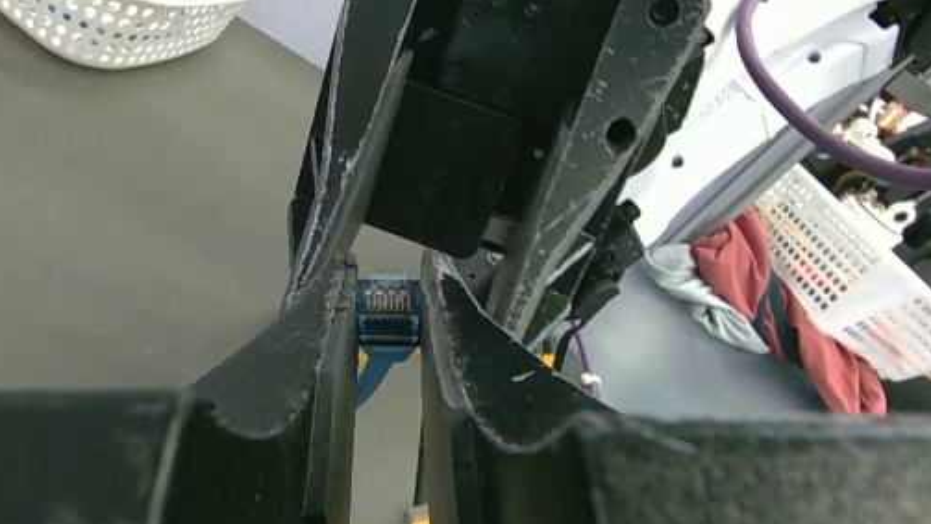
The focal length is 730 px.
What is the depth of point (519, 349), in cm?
9.3
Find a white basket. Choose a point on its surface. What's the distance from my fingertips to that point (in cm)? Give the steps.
Where the fingertips would meet: pixel (388, 270), depth ≈ 14.9 cm
White basket: pixel (865, 297), depth ≈ 75.6 cm
Forward = object depth - fingertip depth = 75.6 - 14.9 = 60.7 cm
Right of the fingertips ≈ 50.8 cm
Down from the fingertips ≈ 10.8 cm
Total distance = √(forward² + right² + down²) = √(60.7² + 50.8² + 10.8²) = 79.9 cm
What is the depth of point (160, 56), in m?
0.565
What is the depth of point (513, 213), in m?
0.225
